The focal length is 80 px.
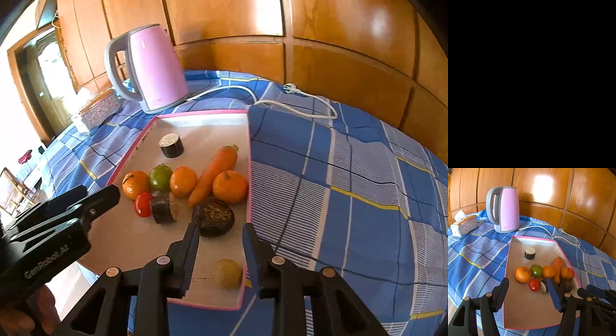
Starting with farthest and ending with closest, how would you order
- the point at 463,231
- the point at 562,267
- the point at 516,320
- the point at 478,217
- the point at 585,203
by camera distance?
the point at 478,217
the point at 585,203
the point at 463,231
the point at 562,267
the point at 516,320

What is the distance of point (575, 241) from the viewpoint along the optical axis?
0.434m

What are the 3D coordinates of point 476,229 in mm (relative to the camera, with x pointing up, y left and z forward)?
(145, 340, 397)

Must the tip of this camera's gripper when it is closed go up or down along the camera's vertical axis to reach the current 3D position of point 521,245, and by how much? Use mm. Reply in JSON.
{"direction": "up", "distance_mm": 68}

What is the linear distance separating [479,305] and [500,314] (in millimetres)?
96

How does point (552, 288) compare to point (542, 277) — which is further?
point (542, 277)

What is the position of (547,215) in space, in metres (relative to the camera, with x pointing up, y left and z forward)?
(0.245, -0.103, 0.490)

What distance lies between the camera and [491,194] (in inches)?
8.58

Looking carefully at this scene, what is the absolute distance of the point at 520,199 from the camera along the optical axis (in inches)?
18.08

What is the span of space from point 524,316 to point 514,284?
8.1cm

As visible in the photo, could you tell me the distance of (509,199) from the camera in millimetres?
288

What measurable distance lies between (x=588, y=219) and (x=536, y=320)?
1.991 ft

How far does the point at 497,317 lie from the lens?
109mm

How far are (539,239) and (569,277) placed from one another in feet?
0.628

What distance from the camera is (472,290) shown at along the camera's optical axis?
0.136 metres

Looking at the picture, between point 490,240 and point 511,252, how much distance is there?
14.6cm

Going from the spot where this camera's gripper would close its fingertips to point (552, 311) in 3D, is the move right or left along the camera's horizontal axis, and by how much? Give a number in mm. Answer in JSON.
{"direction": "right", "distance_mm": 56}

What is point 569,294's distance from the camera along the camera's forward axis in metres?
0.071

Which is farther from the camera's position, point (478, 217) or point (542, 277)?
point (478, 217)

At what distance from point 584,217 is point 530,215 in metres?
0.379

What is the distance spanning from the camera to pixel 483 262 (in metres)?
0.210

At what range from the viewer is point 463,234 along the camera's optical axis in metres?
0.320

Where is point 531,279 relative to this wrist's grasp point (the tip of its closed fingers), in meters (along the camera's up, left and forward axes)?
(-0.018, -0.007, 0.050)

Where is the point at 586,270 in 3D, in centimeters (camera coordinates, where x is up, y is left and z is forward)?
(-7.0, -23.1, 27.1)

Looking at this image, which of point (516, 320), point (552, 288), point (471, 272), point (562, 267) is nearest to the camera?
point (552, 288)

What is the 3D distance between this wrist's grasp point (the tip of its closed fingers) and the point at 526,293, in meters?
0.062

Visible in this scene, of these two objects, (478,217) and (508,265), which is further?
(478,217)
